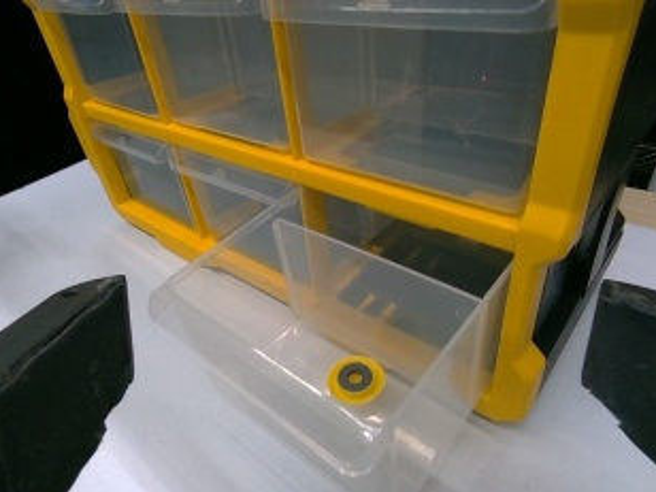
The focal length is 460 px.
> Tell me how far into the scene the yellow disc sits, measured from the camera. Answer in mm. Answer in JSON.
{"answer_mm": 239}
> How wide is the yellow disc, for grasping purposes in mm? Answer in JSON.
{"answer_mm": 28}
